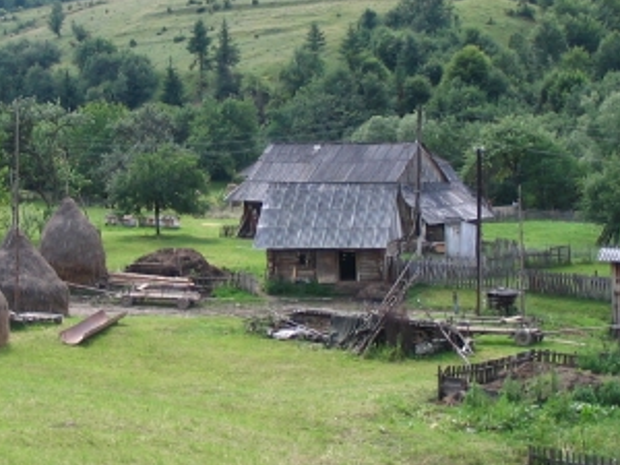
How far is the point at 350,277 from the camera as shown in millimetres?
47452

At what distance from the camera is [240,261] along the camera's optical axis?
53.7m

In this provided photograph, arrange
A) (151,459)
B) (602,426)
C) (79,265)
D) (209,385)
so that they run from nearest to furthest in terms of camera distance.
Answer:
(151,459)
(602,426)
(209,385)
(79,265)

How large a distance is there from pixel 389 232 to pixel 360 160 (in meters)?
11.0

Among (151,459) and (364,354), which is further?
(364,354)

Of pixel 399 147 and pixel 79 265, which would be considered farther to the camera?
pixel 399 147

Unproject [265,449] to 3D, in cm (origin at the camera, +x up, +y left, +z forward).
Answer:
(-387, 81, 2162)

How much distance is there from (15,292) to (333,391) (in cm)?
1450

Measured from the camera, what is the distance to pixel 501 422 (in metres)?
24.4

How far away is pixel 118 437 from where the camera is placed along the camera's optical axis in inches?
832

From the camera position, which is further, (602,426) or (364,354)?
(364,354)

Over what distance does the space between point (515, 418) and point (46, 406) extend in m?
9.42

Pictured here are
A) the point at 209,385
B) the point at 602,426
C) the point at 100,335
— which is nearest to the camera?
the point at 602,426

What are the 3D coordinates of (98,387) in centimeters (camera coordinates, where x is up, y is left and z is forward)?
(-363, 495, 2792)

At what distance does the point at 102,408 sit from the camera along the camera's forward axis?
79.4 ft

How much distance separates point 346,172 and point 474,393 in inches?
1238

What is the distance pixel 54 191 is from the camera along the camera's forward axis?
68.8 metres

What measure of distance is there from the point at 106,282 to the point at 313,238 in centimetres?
826

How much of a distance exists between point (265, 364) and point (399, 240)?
672 inches

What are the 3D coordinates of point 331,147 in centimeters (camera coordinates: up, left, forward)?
(428, -108, 6065)

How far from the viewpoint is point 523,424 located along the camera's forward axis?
24325mm

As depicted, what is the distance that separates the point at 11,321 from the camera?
122 feet

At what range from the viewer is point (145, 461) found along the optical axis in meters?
19.2
